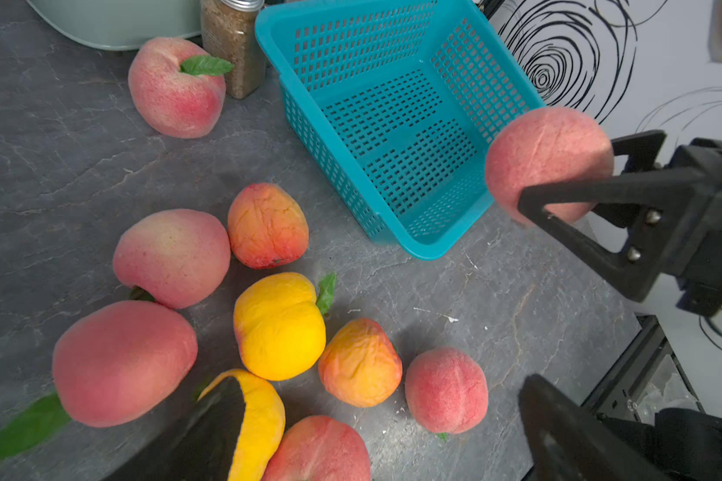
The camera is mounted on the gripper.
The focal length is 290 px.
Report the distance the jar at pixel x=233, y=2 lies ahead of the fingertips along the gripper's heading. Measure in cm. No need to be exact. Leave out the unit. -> 24
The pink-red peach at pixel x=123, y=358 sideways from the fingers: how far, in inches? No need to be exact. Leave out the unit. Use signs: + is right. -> -6
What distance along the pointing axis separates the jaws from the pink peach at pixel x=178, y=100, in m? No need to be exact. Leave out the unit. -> 0.20
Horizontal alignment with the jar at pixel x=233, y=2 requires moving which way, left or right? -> left
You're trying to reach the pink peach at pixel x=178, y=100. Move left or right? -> left
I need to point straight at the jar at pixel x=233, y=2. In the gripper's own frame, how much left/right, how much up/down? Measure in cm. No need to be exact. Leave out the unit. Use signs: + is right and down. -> [-12, -13]
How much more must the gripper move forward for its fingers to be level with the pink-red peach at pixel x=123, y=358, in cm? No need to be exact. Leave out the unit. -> 6
